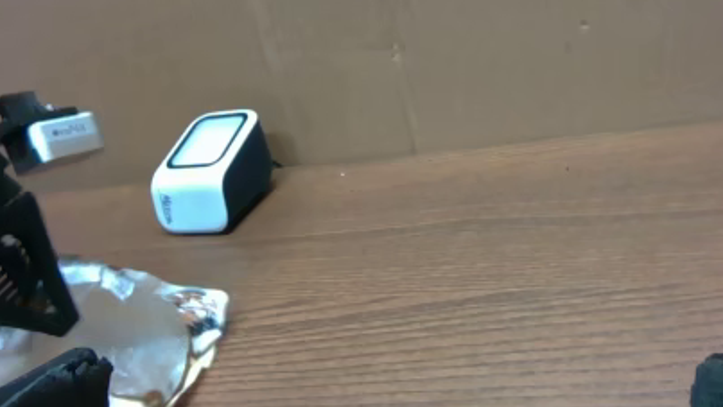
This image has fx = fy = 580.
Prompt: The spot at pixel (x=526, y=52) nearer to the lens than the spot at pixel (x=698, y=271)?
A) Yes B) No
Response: B)

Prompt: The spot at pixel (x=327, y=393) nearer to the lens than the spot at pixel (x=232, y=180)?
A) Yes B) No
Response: A)

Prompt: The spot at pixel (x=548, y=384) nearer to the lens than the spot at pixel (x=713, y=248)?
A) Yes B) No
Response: A)

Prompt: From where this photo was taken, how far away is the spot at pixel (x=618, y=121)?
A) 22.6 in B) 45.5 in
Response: A)

